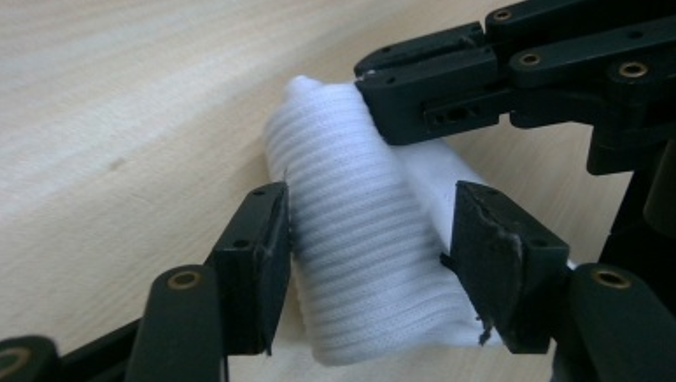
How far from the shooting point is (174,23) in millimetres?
126

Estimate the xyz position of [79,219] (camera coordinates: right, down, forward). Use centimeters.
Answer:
(-6.9, 0.8, 10.2)

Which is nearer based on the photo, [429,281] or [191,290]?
[191,290]

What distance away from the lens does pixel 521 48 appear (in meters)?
0.112

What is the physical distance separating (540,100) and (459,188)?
33mm

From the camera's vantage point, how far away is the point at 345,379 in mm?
133

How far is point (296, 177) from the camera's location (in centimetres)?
10.5

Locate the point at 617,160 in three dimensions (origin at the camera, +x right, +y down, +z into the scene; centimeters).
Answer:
(8.8, -1.0, 11.8)

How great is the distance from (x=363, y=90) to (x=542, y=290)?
0.070 m

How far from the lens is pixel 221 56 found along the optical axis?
13.3cm

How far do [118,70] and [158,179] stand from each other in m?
0.035

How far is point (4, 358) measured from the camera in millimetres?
50

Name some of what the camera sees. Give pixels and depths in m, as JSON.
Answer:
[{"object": "rolled white cloth", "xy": [365, 244], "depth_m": 0.102}]

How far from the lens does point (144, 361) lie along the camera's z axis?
0.160 ft

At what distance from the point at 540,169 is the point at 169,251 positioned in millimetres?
208

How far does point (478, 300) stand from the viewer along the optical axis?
79 mm

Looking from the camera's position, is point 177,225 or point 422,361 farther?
point 422,361

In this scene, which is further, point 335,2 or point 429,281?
point 335,2
